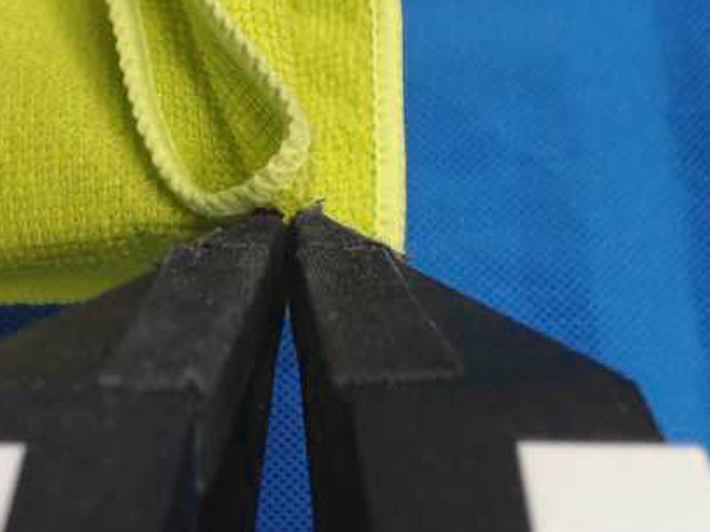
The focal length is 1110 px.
By my estimate, the point at column 65, row 54 is 172 mm from the camera.
Straight-line distance, the point at column 96, row 208 to the point at column 95, row 91: 19 mm.
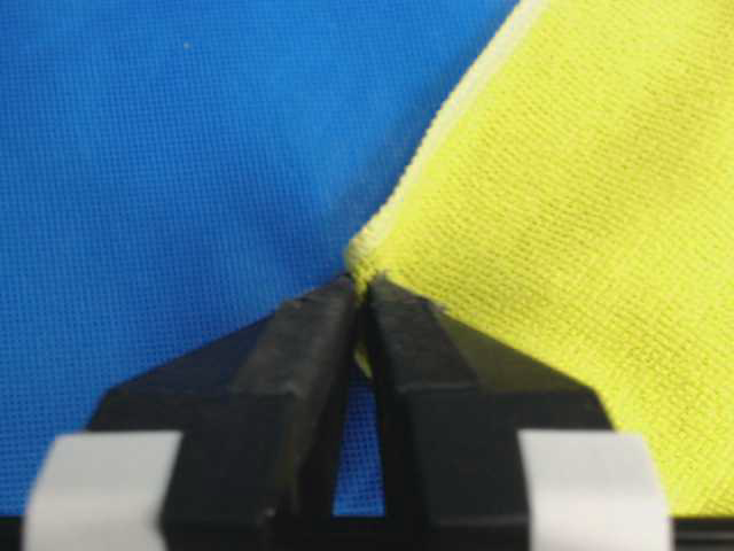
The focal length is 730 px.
By my estimate, the towel at column 574, row 207 is 165 mm from the camera.
Straight-line distance, the point at column 532, row 307 to the towel at column 574, row 207: 25 mm.
